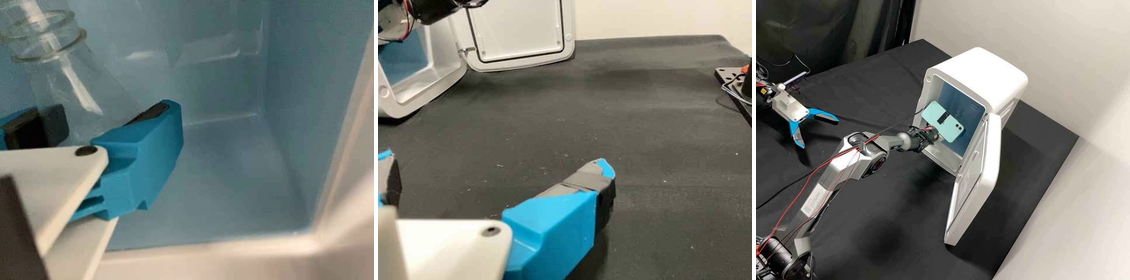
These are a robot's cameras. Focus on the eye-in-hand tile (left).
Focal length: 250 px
[request] distance from camera to the spot at pixel (x=147, y=31)? I need it in centimetres. No need to be exact.
[reply] 19
[request] Distance of the spot at pixel (x=152, y=18) relative to the spot at pixel (x=165, y=48)? I need it in centimetres. No need to be exact.
[reply] 2
[request] Straight-line distance, the spot at pixel (x=100, y=33) to the spot at pixel (x=138, y=45)? I need it in centimetres. No need to be exact.
[reply] 3
[request] Find the real distance, not the image one, between the spot at pixel (x=113, y=54) and the spot at pixel (x=184, y=35). I need it in centimetres. No need to be exact.
[reply] 6
[request] For this image, determine the depth of the spot at pixel (x=152, y=18). I need it in centimetres. No need to be exact.
[reply] 19
[request] Give the depth of the spot at pixel (x=100, y=33) relative to the camera. I need it in centimetres. No need to be exact.
[reply] 20
[request] Depth reading at the spot at pixel (x=138, y=45)? I need it in centimetres. No need to be exact.
[reply] 20
[request] Along the viewing direction, how far away is the spot at pixel (x=113, y=54)? I need it in centimetres. No need to be exact.
[reply] 21
